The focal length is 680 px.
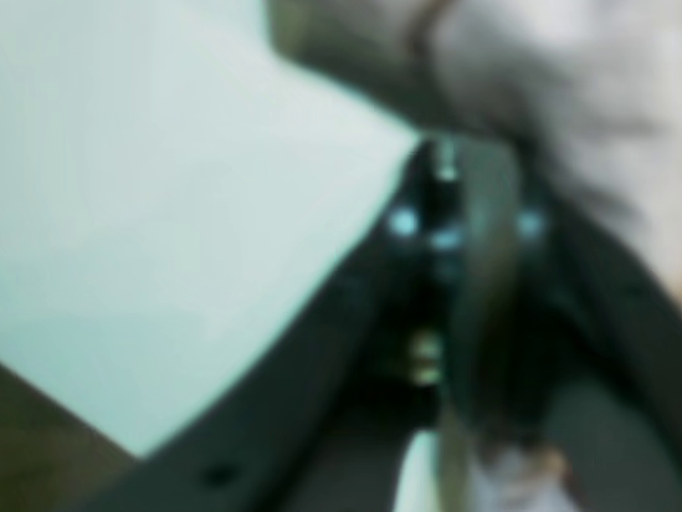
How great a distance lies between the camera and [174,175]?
0.146 meters

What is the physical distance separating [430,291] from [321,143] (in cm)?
5.1

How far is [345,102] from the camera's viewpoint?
13.4cm

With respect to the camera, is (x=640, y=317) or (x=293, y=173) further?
(x=293, y=173)

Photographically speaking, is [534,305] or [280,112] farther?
[280,112]

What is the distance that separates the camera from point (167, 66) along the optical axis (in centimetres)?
14.5

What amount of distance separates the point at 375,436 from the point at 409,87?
71 mm

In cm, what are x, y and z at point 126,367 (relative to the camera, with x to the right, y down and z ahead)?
(-4.2, 2.3, 15.3)

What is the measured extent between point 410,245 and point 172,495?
4.5cm

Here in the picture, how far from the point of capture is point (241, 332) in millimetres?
143

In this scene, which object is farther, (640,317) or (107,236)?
(107,236)

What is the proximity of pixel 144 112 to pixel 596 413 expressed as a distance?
0.358 feet

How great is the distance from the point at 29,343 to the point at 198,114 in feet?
0.201

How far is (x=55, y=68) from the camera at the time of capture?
0.153 metres

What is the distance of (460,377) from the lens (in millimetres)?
97

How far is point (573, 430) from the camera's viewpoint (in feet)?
0.282

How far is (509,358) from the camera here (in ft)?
0.312

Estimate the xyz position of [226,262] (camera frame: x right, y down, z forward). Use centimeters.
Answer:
(-2.1, 0.1, 14.3)

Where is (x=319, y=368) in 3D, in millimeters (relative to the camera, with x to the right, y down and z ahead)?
(-2, 12, 75)

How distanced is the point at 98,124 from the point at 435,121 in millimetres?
69

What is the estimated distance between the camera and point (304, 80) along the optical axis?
0.137 m
